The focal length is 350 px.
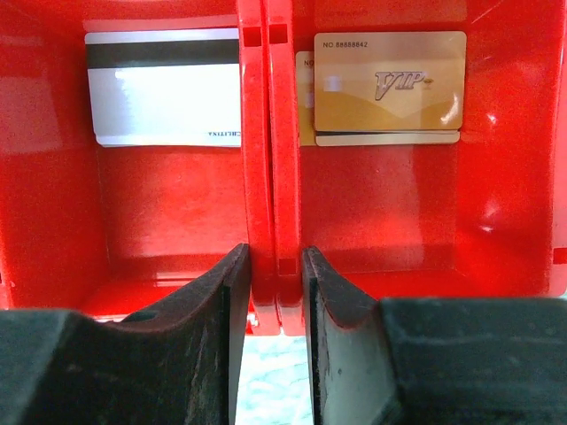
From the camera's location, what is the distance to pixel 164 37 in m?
0.182

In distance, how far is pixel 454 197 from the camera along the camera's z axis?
0.213 metres

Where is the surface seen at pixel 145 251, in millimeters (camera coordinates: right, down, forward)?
(-91, 26, 218)

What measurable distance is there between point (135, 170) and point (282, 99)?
121 millimetres

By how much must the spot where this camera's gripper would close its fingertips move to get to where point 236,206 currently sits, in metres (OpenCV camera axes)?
(-0.030, -0.019, 0.065)

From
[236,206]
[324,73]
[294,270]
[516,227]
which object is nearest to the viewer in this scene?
[294,270]

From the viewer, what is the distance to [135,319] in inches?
2.91

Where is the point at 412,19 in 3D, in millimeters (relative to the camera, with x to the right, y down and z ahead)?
(65, -101, 183)

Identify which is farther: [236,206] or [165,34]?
[236,206]

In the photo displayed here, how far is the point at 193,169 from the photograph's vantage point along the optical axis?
211 millimetres

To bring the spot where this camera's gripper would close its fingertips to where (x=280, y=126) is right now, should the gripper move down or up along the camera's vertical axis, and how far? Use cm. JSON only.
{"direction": "up", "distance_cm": 4.9}

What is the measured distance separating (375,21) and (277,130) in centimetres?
9.8

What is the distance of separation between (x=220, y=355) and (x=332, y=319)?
3.8cm

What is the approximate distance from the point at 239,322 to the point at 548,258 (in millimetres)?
129

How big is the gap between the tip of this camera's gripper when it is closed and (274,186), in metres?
0.029

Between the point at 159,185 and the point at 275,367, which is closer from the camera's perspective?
the point at 159,185

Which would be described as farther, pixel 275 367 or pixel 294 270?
pixel 275 367

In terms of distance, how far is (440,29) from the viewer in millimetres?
190

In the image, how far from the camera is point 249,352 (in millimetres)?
233

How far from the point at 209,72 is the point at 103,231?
0.381 ft

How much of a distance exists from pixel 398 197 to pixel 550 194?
0.271ft

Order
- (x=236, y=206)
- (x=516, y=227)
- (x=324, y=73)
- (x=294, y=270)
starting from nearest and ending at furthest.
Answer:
(x=294, y=270)
(x=516, y=227)
(x=324, y=73)
(x=236, y=206)

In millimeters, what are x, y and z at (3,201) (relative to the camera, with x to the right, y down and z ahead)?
(-119, -4, 142)

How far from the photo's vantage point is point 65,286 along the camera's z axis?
177 millimetres

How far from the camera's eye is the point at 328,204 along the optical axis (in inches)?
8.42

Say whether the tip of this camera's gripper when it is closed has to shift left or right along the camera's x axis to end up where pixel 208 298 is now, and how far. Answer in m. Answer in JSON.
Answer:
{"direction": "left", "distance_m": 0.017}

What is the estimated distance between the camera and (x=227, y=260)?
0.411ft
